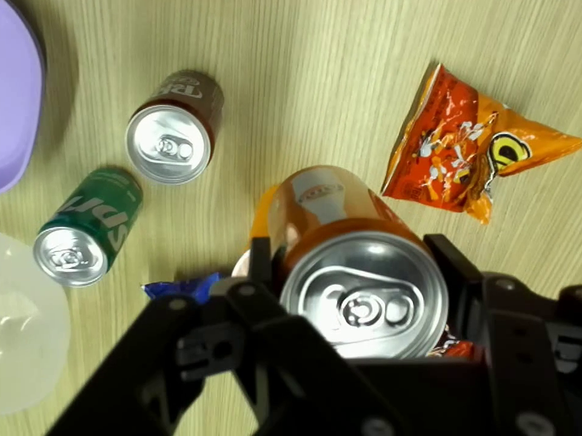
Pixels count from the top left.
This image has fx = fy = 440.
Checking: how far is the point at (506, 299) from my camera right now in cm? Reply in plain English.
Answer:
The point at (506, 299) is at a depth of 12.1 cm.
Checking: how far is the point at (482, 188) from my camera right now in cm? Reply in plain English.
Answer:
The point at (482, 188) is at a depth of 36.1 cm.
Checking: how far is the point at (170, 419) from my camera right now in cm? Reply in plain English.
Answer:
The point at (170, 419) is at a depth of 10.2 cm.
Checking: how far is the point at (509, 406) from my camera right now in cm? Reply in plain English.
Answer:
The point at (509, 406) is at a depth of 7.6 cm.
